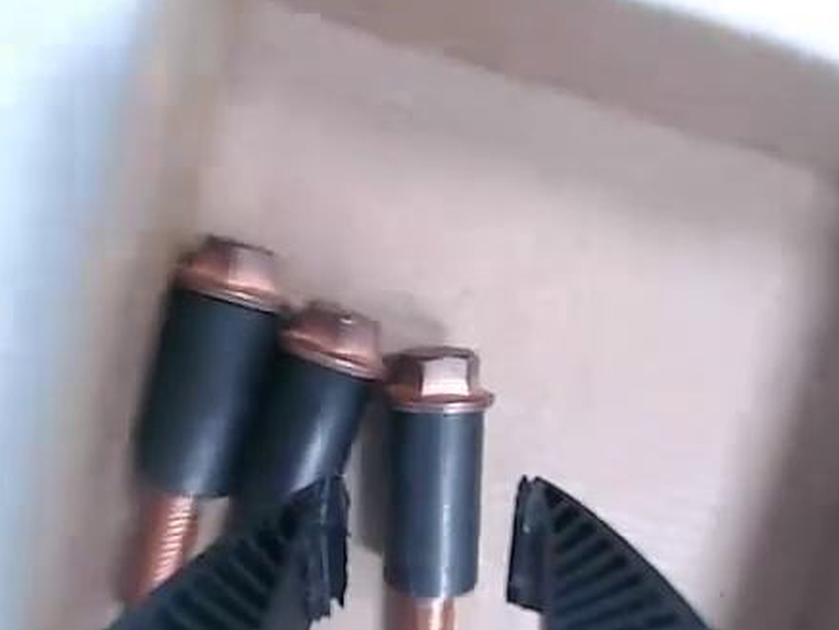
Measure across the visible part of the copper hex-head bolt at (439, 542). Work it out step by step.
Physical size: about 1.7 cm
Opposite edges: (386, 542), (477, 542)
Size in the image = 477 - 386 = 91 px
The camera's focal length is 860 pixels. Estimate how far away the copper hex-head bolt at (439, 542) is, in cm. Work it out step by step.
Depth = focal length * physical size / size in the image = 860 * 1.7 / 91 = 16.1 cm
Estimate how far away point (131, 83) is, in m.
0.162
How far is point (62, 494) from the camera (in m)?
0.130
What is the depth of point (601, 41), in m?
0.143
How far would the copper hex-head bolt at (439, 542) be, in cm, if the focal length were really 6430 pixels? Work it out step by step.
Depth = focal length * physical size / size in the image = 6430 * 1.7 / 91 = 120.1 cm
